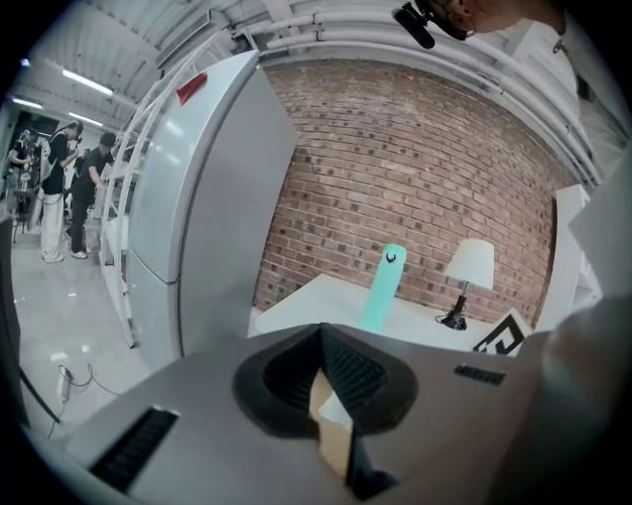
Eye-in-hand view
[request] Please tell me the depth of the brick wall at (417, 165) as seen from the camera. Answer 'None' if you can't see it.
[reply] Approximately 68.8 cm
